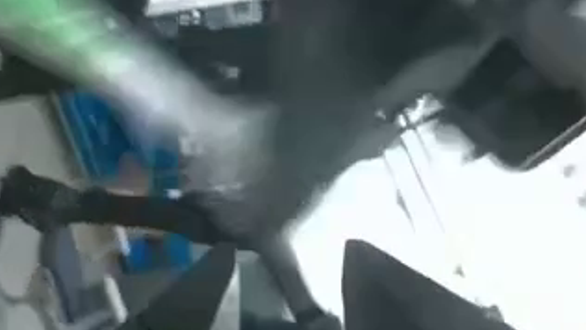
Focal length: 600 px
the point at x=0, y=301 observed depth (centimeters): 300.5
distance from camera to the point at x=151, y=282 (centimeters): 308.2
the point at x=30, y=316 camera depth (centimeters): 332.0
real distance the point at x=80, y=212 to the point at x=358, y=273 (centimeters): 83.9
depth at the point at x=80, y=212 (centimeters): 86.6
